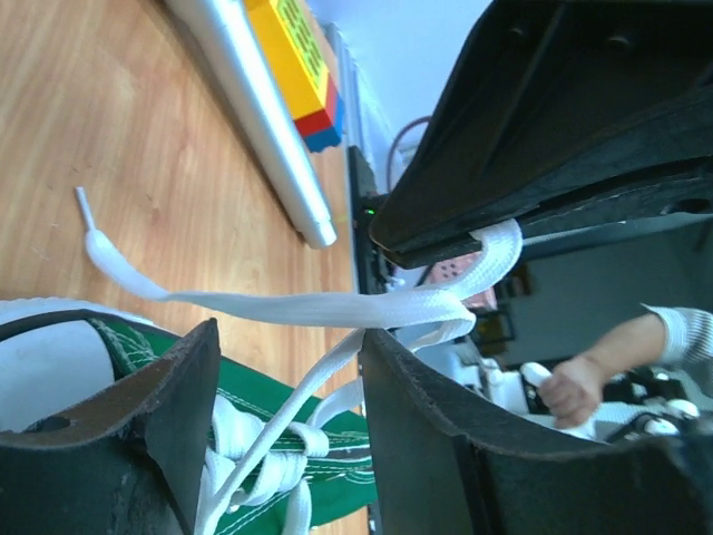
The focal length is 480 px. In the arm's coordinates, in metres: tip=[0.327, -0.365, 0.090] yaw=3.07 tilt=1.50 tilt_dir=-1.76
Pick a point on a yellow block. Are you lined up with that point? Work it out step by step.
Yellow block: pixel (311, 69)
Spot straight below the gripper: (290, 328)
Offset right in the image ≈ 0.108 m
Offset up in the image ≈ 0.285 m
Image right, in the arm's axes = (cos(yaw), sin(yaw)) = (cos(3.07), sin(3.07)) = (-0.997, 0.072)
Image up, in the arm's axes = (-sin(yaw), cos(yaw)) = (-0.072, -0.997)
Move = offset right × image right + offset up × image up = 0.108 × (-0.997, 0.072) + 0.285 × (-0.072, -0.997) = (-0.128, -0.276) m
Target = tip + move = (0.327, -0.365) + (-0.128, -0.276) = (0.199, -0.641) m
Distance to move = √((-0.128)² + (-0.276)²) = 0.304 m
Lined up (within 0.02 m)? 0.304 ≥ 0.02, so no
